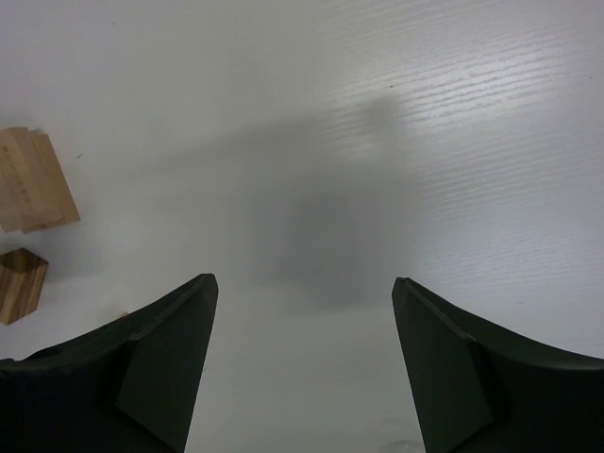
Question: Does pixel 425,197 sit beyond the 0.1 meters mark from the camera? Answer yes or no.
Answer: yes

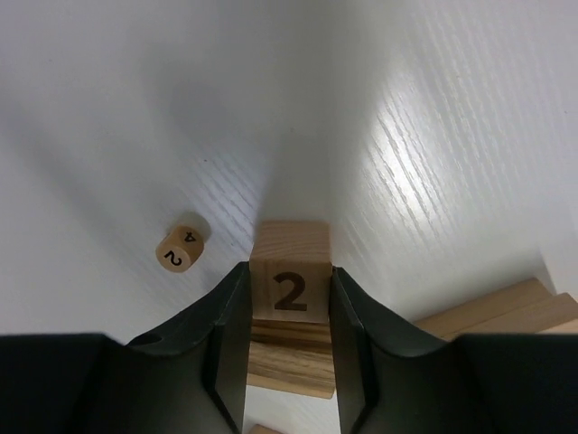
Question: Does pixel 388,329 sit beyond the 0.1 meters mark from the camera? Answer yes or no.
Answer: no

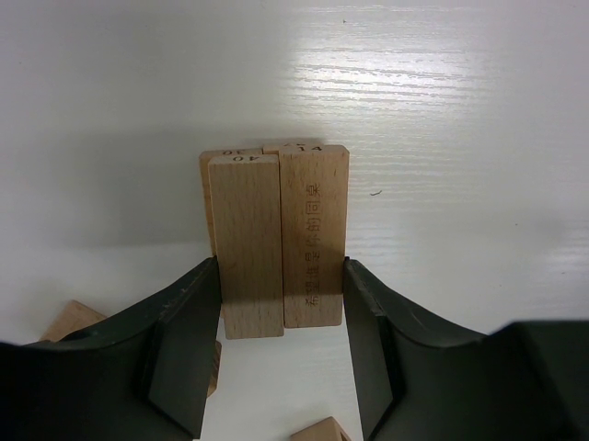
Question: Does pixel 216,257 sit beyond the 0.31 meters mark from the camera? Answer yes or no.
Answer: no

